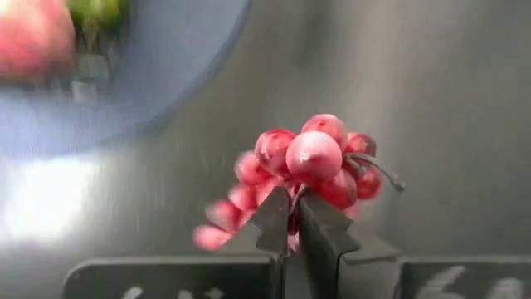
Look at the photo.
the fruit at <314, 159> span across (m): 0.02
